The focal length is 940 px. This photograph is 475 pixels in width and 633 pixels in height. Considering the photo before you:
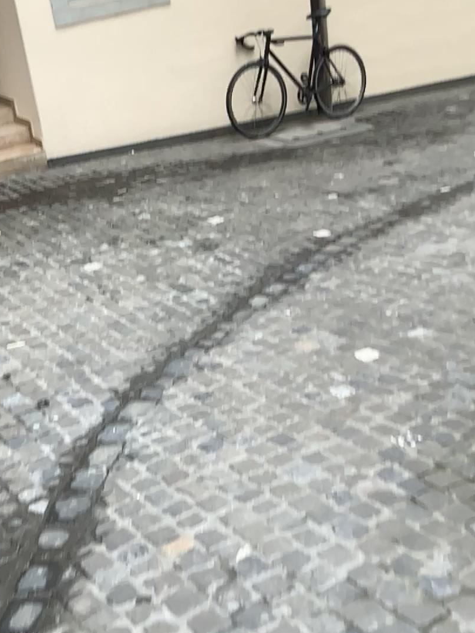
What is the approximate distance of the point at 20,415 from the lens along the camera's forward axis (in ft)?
12.0

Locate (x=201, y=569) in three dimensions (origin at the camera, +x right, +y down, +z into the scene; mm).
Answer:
(-99, 692, 2556)

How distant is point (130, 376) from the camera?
3.87 m

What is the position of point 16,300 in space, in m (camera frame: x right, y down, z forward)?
(-1.12, -0.08, 4.68)

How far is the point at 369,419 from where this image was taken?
338cm

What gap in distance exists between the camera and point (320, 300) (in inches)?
170

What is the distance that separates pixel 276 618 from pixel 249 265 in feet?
8.79

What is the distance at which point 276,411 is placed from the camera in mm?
3513

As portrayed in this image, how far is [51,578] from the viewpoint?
261 cm

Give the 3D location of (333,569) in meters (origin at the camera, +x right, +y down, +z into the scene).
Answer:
(0.25, 0.67, 2.48)

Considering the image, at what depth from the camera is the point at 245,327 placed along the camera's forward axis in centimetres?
415

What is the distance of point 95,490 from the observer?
3046 mm

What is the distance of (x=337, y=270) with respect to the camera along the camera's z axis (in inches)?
182
